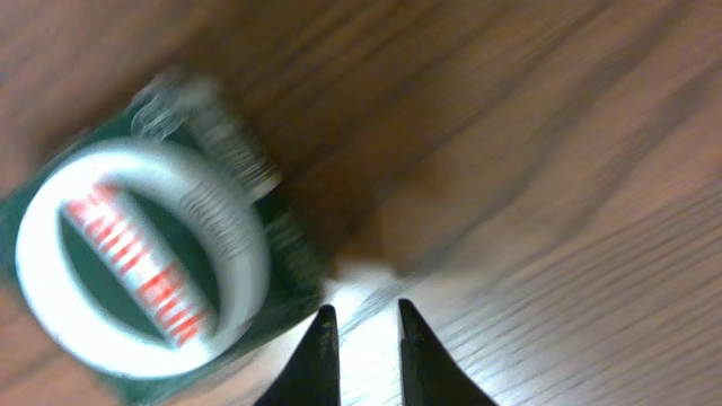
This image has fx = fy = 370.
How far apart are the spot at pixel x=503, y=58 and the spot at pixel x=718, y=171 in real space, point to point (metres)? 0.070 metres
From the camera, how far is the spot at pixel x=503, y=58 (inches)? 3.8 inches
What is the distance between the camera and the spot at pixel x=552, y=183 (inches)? 4.1 inches
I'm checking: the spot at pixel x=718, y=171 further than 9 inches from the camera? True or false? false
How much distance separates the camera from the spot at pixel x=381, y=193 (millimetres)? 106 millimetres
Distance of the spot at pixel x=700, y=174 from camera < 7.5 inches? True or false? true
